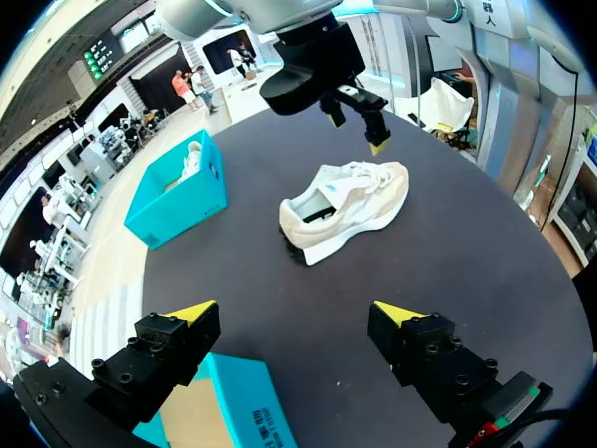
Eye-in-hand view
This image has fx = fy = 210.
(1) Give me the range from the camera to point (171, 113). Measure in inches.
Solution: ~236.6 inches.
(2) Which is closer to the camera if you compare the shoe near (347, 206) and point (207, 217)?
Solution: The shoe near (347, 206).
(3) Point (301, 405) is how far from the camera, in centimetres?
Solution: ~23.3 centimetres.
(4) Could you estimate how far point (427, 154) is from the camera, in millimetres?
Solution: ~472 millimetres.
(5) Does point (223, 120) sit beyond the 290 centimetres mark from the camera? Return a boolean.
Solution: True
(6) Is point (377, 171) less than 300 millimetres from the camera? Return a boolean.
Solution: False
